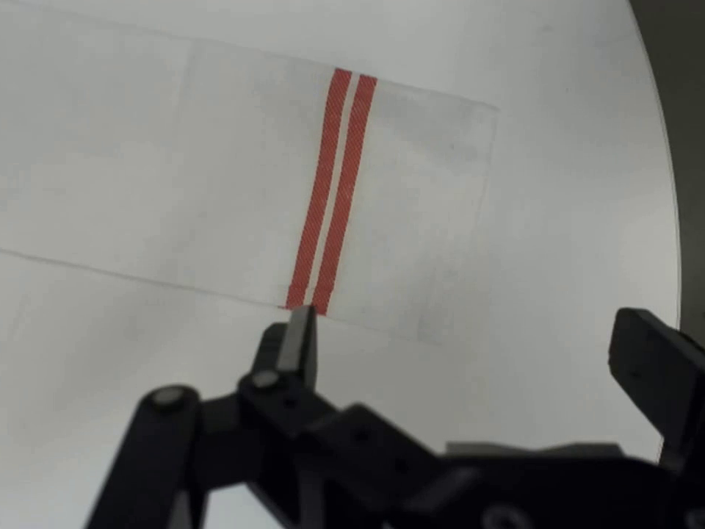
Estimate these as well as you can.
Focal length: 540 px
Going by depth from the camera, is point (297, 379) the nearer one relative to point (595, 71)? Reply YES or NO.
YES.
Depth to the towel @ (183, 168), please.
It's 32 centimeters away.
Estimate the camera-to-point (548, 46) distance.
30 centimeters from the camera.
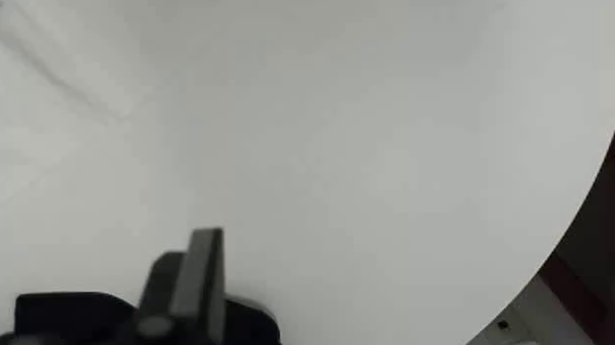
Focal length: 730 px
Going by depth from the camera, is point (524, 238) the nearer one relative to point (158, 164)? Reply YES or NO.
NO.
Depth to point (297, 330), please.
It's 81 centimeters away.
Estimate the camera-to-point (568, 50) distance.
70 centimeters from the camera.
